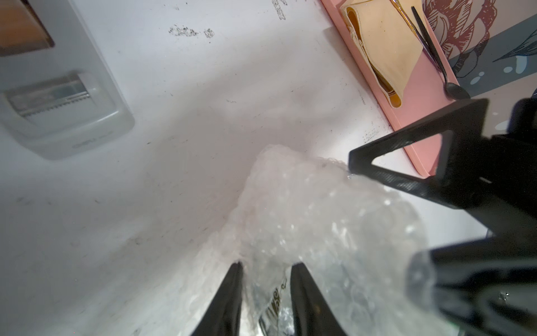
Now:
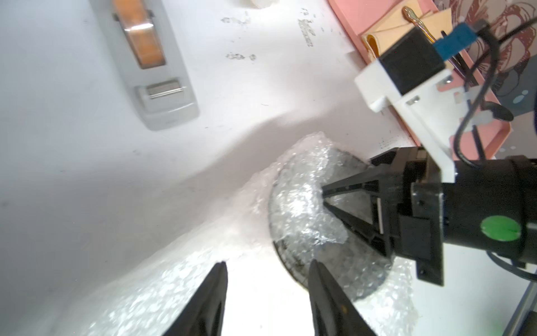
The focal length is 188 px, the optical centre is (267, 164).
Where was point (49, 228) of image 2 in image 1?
out of view
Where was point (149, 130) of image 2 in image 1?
[47, 160]
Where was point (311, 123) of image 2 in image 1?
[291, 122]
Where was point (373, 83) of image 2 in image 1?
moved
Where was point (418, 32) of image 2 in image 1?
moved
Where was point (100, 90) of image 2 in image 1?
out of view
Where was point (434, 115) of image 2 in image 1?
moved
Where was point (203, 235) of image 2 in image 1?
[160, 302]
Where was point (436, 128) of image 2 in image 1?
moved
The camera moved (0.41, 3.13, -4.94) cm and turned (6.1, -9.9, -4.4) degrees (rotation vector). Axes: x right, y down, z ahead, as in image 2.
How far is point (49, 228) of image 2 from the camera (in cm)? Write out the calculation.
Same point in image 1: out of view, so can't triangulate
Depth by eye: about 14.2 cm
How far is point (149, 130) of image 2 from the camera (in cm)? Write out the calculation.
Same point in image 1: (47, 160)
Lens distortion: small
Corrected for the turn = (47, 160) rotated by (-6.1, 9.9, 4.4) degrees = (112, 166)
Disparity in x = 112 - 149 = -37 px
Pixels from centre = 112 - 267 = -155 px
Depth = (focal length * move right - pixels from centre * move ahead) / disparity = (188 * 0.41 - (-155) * (-4.94)) / (-37) = (77.08 - 765.7) / (-37) = -688.62 / (-37) = 18.6 cm
